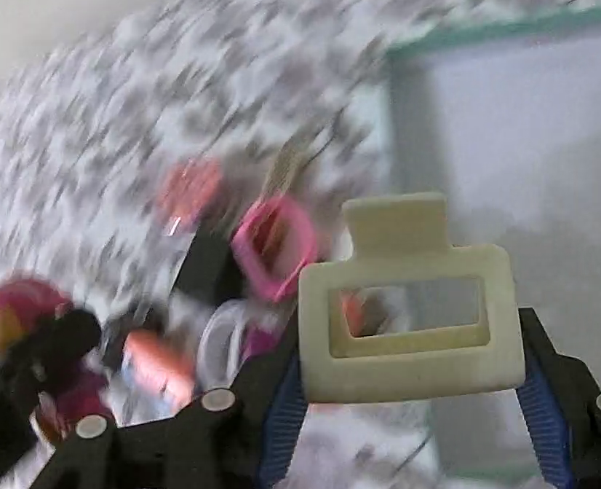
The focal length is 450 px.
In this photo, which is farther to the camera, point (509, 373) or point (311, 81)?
point (311, 81)

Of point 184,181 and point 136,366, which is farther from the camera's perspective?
point 184,181

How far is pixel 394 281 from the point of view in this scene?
103 millimetres

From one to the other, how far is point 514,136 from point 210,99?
0.278 meters

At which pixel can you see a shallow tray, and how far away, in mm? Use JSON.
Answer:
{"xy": [402, 151], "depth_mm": 299}

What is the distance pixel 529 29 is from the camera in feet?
0.895

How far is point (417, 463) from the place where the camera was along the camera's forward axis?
22.8cm

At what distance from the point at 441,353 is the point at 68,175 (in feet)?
1.614

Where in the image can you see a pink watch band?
[275, 246]

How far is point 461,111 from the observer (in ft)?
0.957

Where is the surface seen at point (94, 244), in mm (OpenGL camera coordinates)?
(-202, -5, -402)

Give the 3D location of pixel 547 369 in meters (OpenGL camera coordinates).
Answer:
(0.049, -0.027, -0.080)

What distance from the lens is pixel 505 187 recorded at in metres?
0.260

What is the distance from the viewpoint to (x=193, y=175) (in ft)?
1.125

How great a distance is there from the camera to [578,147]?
0.246 m

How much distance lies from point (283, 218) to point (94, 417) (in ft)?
0.792

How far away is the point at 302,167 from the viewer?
32.7 centimetres

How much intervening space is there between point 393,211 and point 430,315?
175 mm

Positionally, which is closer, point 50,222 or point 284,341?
point 284,341
